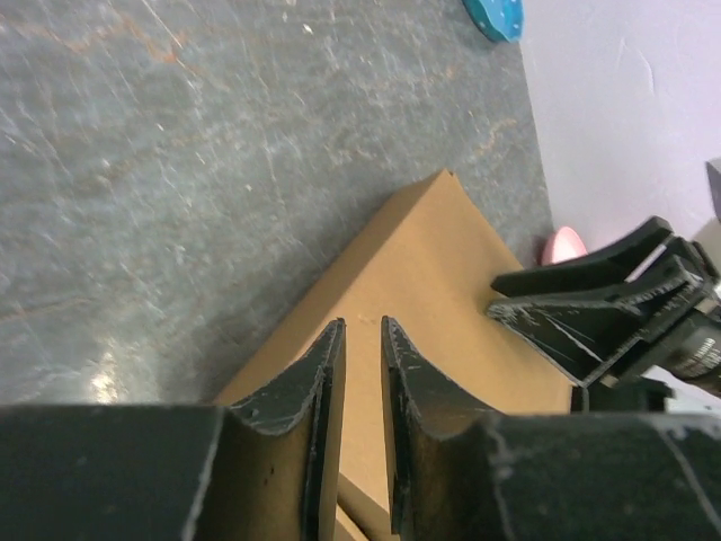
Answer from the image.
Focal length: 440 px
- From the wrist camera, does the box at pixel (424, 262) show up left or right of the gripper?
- right
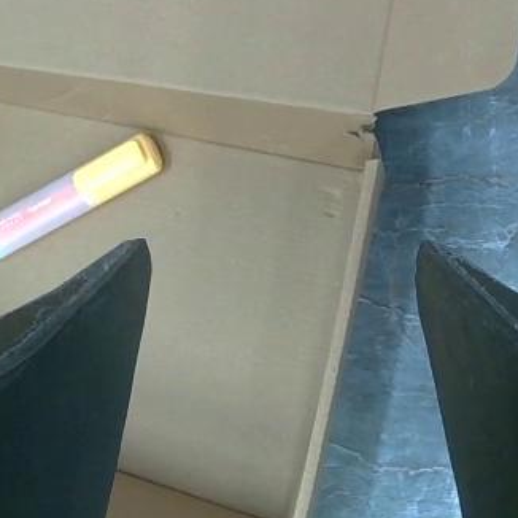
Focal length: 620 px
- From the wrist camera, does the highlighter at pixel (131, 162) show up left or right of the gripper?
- left
